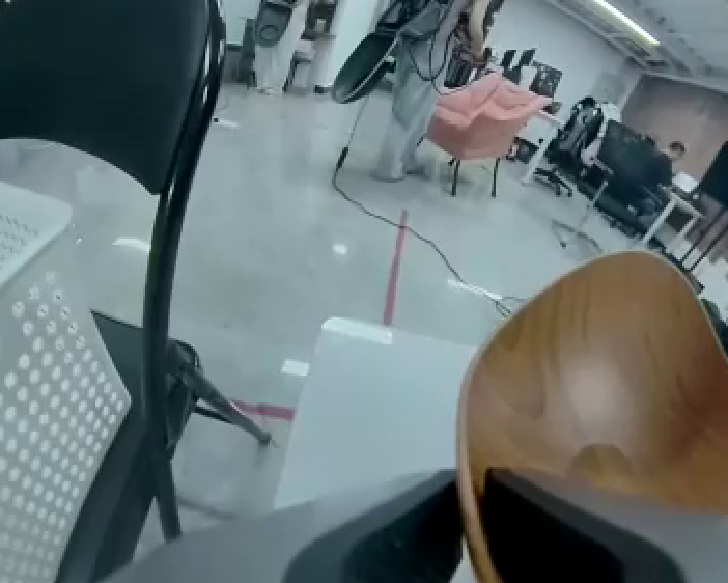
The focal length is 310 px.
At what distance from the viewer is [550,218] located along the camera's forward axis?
2270 mm

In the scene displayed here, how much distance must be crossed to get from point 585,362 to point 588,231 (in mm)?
3014

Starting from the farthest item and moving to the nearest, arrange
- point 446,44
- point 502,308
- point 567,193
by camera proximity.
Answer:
point 567,193 > point 446,44 > point 502,308

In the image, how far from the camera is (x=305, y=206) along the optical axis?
1.493 meters

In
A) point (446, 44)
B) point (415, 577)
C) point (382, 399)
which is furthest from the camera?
point (446, 44)

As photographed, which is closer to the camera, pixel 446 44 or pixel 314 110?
pixel 446 44

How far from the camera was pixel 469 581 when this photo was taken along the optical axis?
19.8 cm

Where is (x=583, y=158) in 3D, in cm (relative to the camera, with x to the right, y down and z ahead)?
(219.6, -148.6, 261.5)

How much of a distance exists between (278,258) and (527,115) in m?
1.878

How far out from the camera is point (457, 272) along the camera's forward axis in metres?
1.333

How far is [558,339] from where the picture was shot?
0.413ft

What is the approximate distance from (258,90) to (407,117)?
2.182 m

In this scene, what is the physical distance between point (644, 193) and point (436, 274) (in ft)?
6.417

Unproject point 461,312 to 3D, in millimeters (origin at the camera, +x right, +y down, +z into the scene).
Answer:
(363, 77, 1138)

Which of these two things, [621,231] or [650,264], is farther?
[621,231]

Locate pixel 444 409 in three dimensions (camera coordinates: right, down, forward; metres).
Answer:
(0.088, 0.137, 0.335)

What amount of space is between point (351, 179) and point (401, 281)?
0.886 m

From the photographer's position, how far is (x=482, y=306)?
46.85 inches

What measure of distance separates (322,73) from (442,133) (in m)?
2.234

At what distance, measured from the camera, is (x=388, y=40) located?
1313 mm

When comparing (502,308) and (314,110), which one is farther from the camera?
(314,110)

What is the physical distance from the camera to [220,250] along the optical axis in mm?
1156

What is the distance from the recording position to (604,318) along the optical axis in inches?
4.95
